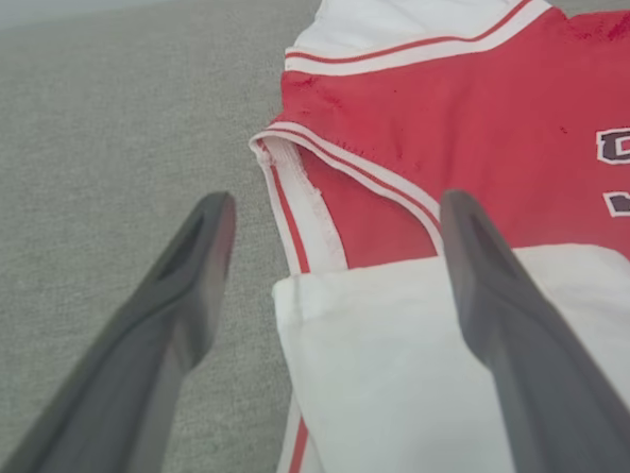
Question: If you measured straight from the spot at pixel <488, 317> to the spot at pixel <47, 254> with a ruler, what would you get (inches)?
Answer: 8.6

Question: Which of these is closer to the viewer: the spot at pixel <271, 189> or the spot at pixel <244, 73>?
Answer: spot at pixel <271, 189>

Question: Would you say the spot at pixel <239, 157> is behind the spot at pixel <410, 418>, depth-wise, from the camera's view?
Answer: yep

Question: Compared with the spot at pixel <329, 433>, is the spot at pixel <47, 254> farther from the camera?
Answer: yep

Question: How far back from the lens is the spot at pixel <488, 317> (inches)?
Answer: 3.0

